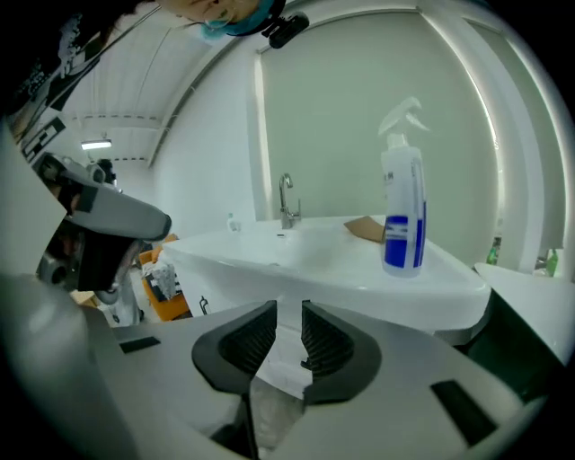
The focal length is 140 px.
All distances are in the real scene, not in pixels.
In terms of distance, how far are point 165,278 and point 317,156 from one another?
142.6cm

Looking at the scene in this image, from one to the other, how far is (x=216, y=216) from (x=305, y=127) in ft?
3.359

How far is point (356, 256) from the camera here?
265mm

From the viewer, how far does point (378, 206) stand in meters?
0.660

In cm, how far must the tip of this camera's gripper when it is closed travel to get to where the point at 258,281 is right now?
9.7

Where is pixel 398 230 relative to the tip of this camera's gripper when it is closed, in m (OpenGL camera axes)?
(0.159, 0.058, -0.046)

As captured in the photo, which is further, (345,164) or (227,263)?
(345,164)

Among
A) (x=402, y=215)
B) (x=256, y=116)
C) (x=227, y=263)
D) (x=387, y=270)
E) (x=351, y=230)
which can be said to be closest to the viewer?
(x=402, y=215)

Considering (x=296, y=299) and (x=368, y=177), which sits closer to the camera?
(x=296, y=299)

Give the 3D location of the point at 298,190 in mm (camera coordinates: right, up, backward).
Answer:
(80, 290, -884)

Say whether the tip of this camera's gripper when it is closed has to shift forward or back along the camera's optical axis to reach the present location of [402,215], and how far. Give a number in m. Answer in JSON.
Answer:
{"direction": "forward", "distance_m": 0.038}

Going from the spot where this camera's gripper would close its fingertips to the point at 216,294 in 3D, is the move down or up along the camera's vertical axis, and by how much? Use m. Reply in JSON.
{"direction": "down", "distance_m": 0.146}

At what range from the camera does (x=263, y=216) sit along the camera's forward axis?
36.87 inches

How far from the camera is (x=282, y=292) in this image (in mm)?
174

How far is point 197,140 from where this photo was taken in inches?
46.63

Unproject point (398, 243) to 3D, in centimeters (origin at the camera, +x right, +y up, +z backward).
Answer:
(15.5, -1.4, -15.5)

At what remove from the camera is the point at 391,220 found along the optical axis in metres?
0.164

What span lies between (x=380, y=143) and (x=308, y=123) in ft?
1.538

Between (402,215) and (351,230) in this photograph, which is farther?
(351,230)

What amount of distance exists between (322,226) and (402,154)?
1.508 ft

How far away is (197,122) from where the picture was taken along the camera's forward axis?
3.781 feet

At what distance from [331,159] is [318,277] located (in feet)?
2.611

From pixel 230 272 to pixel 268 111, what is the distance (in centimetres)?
122.4

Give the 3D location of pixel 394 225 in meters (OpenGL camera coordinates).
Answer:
(0.150, 0.011, -0.158)

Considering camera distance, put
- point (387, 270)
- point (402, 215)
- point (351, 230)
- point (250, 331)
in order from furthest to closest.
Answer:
point (351, 230)
point (387, 270)
point (402, 215)
point (250, 331)

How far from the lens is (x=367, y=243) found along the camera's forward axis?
0.339 meters

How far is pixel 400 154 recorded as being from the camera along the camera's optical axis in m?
0.132
